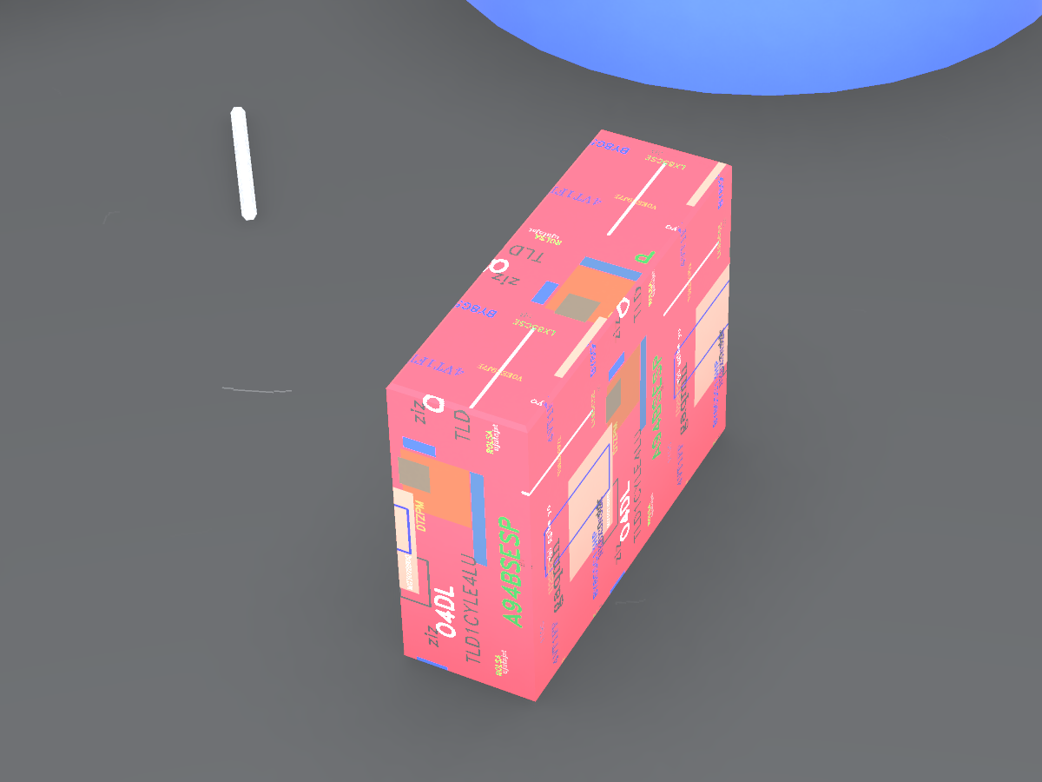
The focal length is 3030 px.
Work out how far the box at pixel (561, 412) is from the camera's viewpoint. Answer in m. Roughly is fine.
around 0.52 meters
camera to the spot at (633, 394) distance pls
Answer in m. Roughly is fine.
around 0.55 meters
How far back from the lens is the spot at (661, 462)? Answer in m. Roughly is fine.
around 0.58 meters
The spot at (36, 303) — depth? Answer in m. Roughly is fine.
around 0.64 meters
please estimate depth for the spot at (731, 364)
Answer in m. Roughly is fine.
around 0.62 meters
